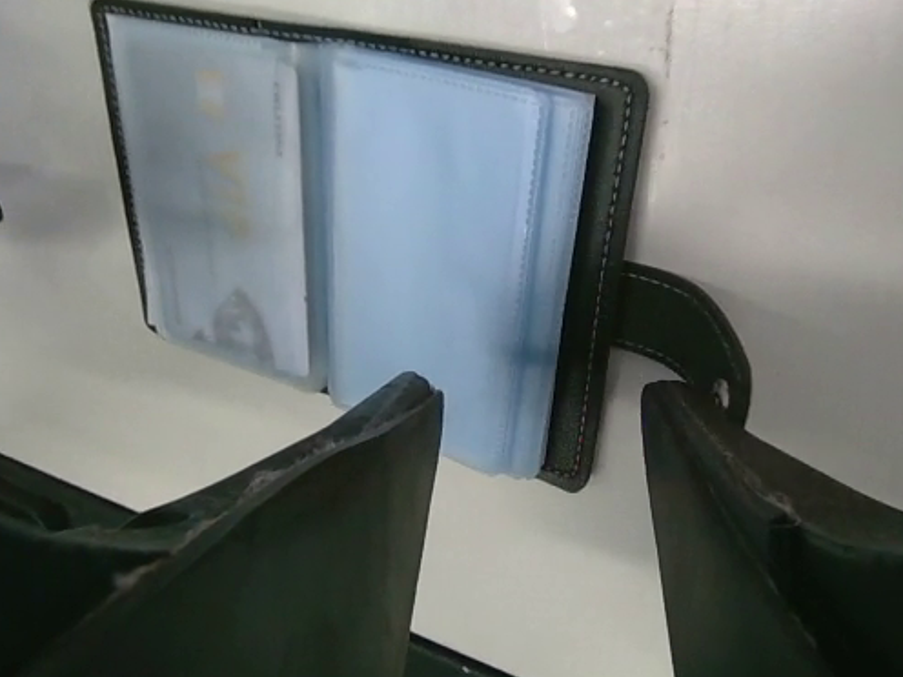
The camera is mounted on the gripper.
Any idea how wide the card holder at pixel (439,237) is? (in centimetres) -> 9.7 cm
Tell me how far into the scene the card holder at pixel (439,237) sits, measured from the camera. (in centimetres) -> 16.9 cm
